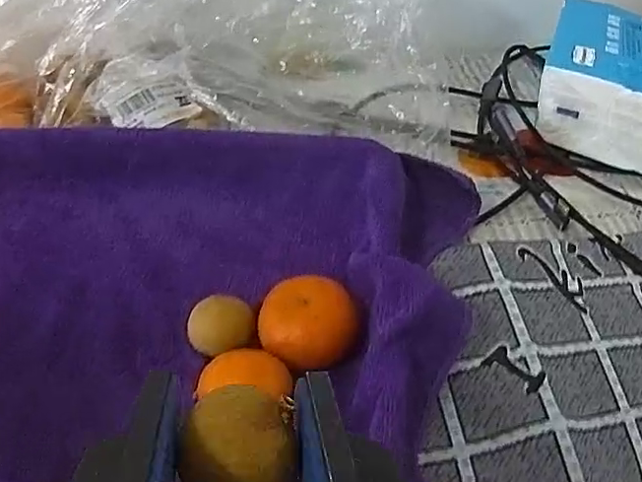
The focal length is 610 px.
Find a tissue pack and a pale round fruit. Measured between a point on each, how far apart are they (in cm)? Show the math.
Tissue pack: at (607, 84), depth ≈ 30.8 cm
Pale round fruit: at (221, 324), depth ≈ 24.8 cm
Difference in the image plane ≈ 26.1 cm
Depth difference = 30.8 - 24.8 = 6.0 cm
Total distance = √(difference in the image plane² + depth difference²) = √(26.1² + 6.0²) = 26.8 cm
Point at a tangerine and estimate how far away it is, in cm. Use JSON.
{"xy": [308, 320], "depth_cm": 23.7}
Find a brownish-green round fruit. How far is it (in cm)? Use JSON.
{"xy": [237, 453], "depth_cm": 10.3}
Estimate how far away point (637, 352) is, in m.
0.242
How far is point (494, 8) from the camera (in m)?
0.437
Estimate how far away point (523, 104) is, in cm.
39.1
